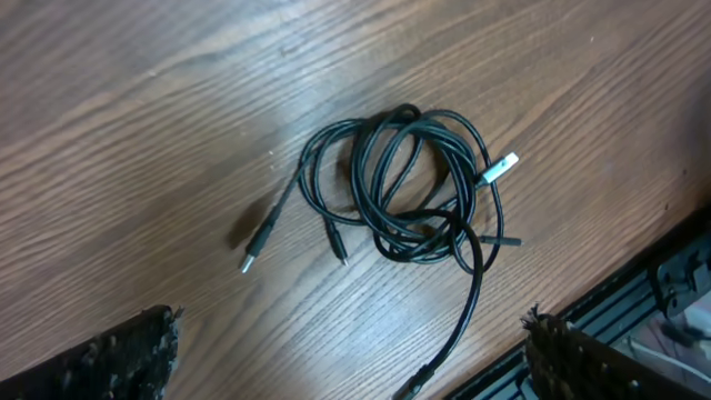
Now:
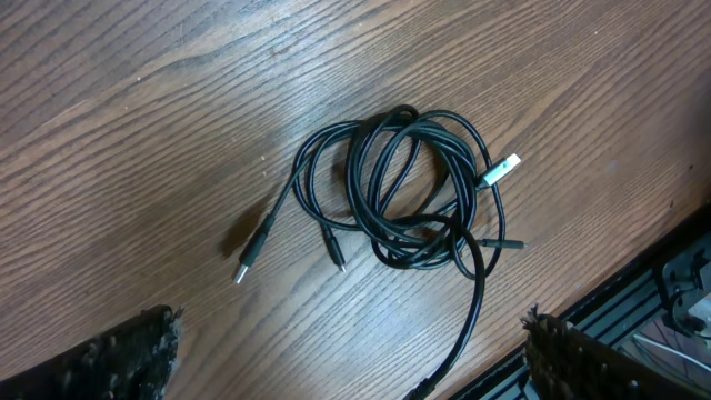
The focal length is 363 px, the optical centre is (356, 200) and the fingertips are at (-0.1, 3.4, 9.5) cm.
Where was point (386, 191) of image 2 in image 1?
[388, 188]
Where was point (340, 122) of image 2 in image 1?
[345, 120]
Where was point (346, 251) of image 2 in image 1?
[348, 245]
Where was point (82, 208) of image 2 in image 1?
[96, 197]
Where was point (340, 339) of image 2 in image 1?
[341, 333]
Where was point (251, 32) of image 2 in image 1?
[262, 32]
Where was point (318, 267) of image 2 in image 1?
[321, 260]
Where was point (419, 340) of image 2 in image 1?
[418, 336]
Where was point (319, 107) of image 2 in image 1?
[325, 104]
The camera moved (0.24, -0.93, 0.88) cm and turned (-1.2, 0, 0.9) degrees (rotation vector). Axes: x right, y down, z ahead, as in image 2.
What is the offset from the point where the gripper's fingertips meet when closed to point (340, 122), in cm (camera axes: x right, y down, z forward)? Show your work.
Same point in image 1: (345, 120)
Lens distortion: small
Corrected for the turn = (345, 120) rotated by (1.2, 0, -0.9) degrees = (344, 112)
Disparity in y = 112 − 122 = -10 px
Pixels from centre = 112 − 200 = -88 px
Depth = (focal length × move down − pixels from centre × move ahead) ÷ disparity = (363 × (-0.93) − (-88) × 0.88) ÷ (-10) = (-337.59 − (-77.44)) ÷ (-10) = -260.15 ÷ (-10) = 26.0 cm
Right of the camera = (x − centre x) × depth ÷ focal length = (340 − 356) × 26.0 ÷ 363 = -1.1 cm
Down from the camera = (y − centre y) × depth ÷ focal length = (122 − 200) × 26.0 ÷ 363 = -5.6 cm
Offset = (right, down, depth) − fingertips = (-1.1, -5.6, 26.0) − (-0.1, 3.4, 9.5) = (-1.0, -9.0, 16.5) cm
Is that point where the fingertips would close? no
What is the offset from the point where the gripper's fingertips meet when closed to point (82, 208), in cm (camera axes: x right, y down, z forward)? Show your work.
Same point in image 1: (96, 197)
Lens distortion: small
Corrected for the turn = (96, 197) rotated by (1.2, 0, -0.9) degrees = (96, 193)
Disparity in y = 193 − 208 = -15 px
Pixels from centre = 193 − 200 = -7 px
Depth = (focal length × move down − pixels from centre × move ahead) ÷ disparity = (363 × (-0.93) − (-7) × 0.88) ÷ (-15) = (-337.59 − (-6.16)) ÷ (-15) = -331.43 ÷ (-15) = 22.1 cm
Right of the camera ≈ -16.9 cm
Down from the camera ≈ 0.5 cm
Offset = (right, down, depth) − fingertips = (-16.9, 0.5, 22.1) − (-0.1, 3.4, 9.5) = (-16.8, -2.9, 12.6) cm
Is that point where the fingertips would close? no
